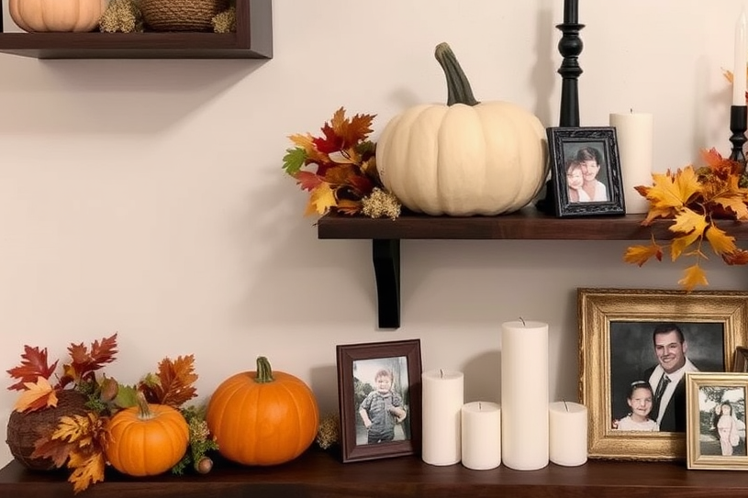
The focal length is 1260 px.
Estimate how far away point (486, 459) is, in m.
1.860
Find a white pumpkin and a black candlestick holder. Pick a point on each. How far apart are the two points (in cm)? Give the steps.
White pumpkin: at (463, 153), depth ≈ 174.0 cm
Black candlestick holder: at (569, 78), depth ≈ 188.9 cm
Difference in the image plane ≈ 19.9 cm
Depth difference = 188.9 − 174.0 = 14.9 cm
Total distance = √(difference in the image plane² + depth difference²) = √(19.9² + 14.9²) = 24.9 cm
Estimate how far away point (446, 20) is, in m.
1.973
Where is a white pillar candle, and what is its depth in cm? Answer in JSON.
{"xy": [525, 394], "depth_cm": 186.0}
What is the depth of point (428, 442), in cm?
188.5
